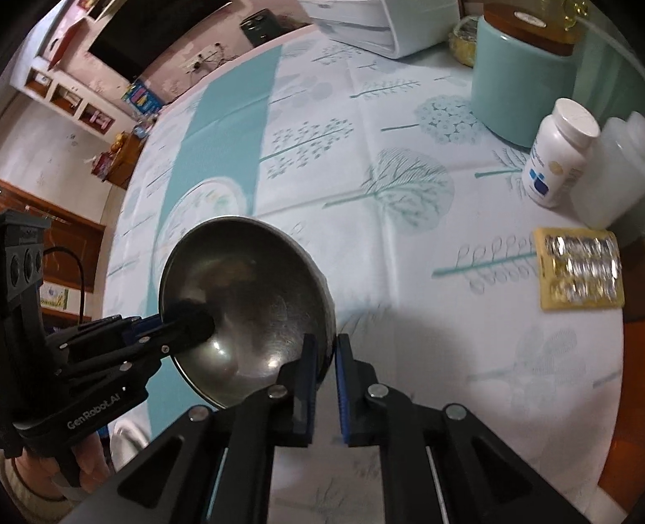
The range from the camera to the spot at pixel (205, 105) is 46.2 cm.
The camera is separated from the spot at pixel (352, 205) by 24.3 cm.
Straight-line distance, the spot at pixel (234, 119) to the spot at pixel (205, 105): 17.6 cm.
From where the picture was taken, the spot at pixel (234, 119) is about 38.2 cm away.
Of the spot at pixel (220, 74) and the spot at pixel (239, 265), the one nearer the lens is the spot at pixel (239, 265).
